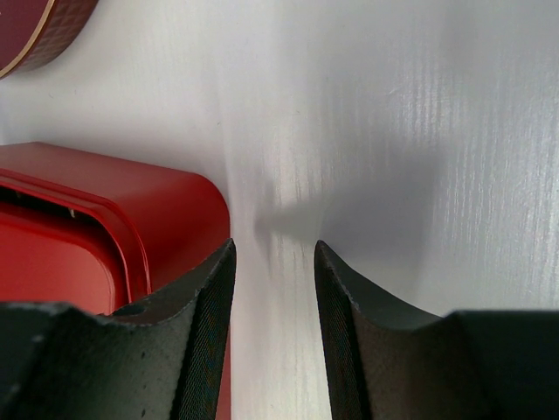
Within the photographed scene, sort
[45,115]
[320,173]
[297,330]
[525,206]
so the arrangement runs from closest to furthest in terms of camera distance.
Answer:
[525,206], [320,173], [297,330], [45,115]

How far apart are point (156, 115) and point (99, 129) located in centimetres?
5.0

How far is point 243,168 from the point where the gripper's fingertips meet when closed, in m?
0.041

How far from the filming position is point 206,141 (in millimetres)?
165

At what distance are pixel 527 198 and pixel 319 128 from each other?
75mm

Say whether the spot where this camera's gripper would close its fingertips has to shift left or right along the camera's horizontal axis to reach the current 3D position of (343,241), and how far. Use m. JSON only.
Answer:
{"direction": "right", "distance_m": 0.029}

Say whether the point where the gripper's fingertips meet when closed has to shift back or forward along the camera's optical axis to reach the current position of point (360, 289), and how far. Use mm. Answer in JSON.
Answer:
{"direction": "back", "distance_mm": 55}

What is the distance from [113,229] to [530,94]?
5.79 inches

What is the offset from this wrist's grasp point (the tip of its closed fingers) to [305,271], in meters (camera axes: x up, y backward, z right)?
(-0.011, -0.008, 0.014)

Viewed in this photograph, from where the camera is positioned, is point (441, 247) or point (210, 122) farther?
point (210, 122)

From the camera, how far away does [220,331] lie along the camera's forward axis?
110 mm

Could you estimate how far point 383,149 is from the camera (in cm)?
12.7

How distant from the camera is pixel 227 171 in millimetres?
164

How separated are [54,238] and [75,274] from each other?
18mm

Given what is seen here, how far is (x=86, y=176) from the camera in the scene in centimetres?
16.1

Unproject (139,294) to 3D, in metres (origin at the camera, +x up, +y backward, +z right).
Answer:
(-0.034, -0.135, -0.056)

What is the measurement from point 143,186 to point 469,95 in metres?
0.131

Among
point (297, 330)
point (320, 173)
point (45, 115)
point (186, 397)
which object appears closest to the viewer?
point (186, 397)

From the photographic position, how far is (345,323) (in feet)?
0.256

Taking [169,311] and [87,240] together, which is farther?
[87,240]

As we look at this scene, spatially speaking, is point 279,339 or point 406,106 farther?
point 279,339

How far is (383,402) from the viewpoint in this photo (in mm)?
60

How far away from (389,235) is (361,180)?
0.96 inches

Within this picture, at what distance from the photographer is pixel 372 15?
4.59 inches

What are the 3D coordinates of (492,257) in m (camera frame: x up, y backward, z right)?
(-0.017, -0.119, 0.074)

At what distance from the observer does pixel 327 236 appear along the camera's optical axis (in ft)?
0.484

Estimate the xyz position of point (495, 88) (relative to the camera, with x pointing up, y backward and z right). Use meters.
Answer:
(0.038, -0.106, 0.067)
